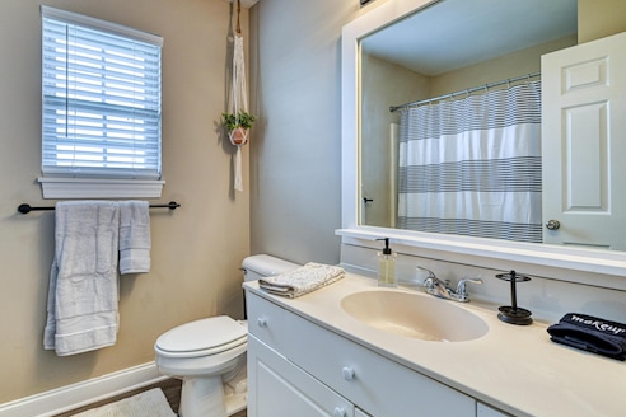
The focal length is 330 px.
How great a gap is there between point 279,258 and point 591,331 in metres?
1.52

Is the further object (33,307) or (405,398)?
(33,307)

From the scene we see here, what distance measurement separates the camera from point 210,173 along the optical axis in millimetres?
2168

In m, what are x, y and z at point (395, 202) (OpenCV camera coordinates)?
(0.35, -0.03, 1.46)

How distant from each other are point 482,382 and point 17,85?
221cm

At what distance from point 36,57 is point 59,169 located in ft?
1.92

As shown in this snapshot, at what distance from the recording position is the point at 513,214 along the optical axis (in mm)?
1105

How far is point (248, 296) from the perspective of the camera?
1381 millimetres

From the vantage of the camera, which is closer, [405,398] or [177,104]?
[405,398]

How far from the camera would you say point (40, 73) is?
157 centimetres

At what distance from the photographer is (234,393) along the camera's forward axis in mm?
1906

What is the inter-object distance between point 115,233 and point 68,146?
20.7 inches

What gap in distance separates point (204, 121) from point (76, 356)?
153 cm

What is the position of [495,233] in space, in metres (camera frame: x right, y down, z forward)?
(0.61, 0.08, 1.15)

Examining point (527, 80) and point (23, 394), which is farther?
point (23, 394)

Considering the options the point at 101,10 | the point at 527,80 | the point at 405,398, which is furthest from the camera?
the point at 101,10

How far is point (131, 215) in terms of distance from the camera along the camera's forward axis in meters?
1.80

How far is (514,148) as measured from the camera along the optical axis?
110 cm

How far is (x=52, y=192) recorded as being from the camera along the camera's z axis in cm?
163

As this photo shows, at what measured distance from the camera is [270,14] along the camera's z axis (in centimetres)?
208

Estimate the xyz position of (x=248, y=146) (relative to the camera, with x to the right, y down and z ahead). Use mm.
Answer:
(-472, -455, 2321)

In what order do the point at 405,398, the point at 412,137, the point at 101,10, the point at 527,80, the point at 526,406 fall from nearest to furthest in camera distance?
the point at 526,406 → the point at 405,398 → the point at 527,80 → the point at 412,137 → the point at 101,10

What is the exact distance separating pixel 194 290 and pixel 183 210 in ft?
1.74
